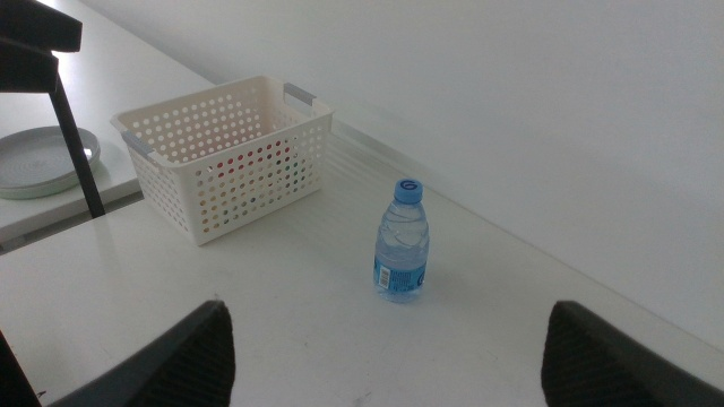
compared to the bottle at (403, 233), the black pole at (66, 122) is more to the left in this shot.
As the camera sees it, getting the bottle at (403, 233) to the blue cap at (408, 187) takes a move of 0.2 inches right, 2.0 inches up and 0.6 inches back.
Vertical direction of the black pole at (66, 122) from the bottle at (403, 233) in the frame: up
